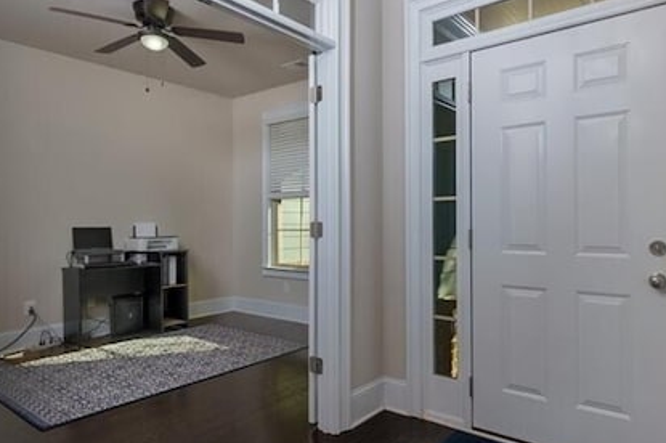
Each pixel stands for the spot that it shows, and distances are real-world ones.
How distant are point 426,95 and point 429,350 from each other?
1.46 metres

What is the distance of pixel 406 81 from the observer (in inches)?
106

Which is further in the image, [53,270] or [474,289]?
[53,270]

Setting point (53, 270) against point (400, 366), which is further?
point (53, 270)

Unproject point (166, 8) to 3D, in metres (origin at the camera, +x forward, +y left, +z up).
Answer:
(3.41, 1.14, 1.47)

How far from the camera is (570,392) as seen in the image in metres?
2.11

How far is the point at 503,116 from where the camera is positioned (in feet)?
7.69

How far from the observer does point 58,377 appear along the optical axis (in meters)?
3.43

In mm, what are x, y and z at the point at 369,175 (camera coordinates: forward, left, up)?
(2726, -226, 266)

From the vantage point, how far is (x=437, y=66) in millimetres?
2608

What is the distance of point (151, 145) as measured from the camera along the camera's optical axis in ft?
17.7

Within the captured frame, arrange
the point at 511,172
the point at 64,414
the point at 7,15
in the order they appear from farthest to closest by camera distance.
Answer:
the point at 7,15, the point at 64,414, the point at 511,172

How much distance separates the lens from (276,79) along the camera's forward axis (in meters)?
5.31

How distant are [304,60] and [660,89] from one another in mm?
3390

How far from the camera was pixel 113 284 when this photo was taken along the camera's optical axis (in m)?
4.72

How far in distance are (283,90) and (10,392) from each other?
388 cm

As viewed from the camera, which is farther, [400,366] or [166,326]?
[166,326]

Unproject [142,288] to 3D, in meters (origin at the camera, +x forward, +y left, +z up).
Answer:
(4.94, 1.93, -0.69)

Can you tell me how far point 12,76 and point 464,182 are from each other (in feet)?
13.6

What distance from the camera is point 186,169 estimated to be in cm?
569

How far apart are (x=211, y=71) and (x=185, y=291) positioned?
92.6 inches

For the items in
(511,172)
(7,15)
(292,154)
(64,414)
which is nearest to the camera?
(511,172)

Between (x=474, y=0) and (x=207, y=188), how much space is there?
4.19 m
